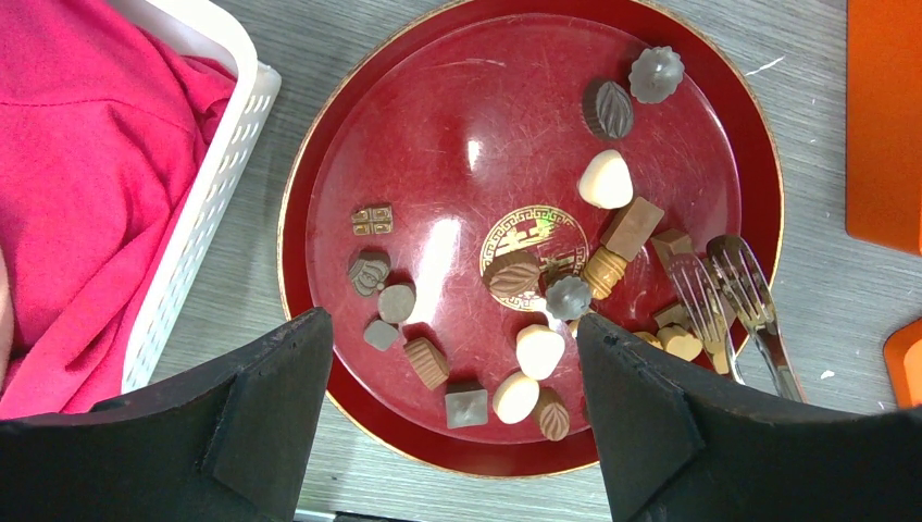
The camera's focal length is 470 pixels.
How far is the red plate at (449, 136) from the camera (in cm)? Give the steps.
Actual size ≈ 29.4 cm
Opposite edges: (340, 408), (693, 33)
Size in pixels = √((693 - 340)² + (408 - 33)²) = 515 px
Distance = focal length × actual size / size in pixels = 470 × 29.4 / 515 = 26.8 cm
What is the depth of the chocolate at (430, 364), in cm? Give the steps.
Actual size ≈ 3.2 cm
Opposite edges: (414, 340), (442, 382)
Size in pixels = √((442 - 414)² + (382 - 340)²) = 50 px
Distance = focal length × actual size / size in pixels = 470 × 3.2 / 50 = 30.1 cm
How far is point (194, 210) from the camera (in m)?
0.19
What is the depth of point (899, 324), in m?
0.35
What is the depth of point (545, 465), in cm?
32.7
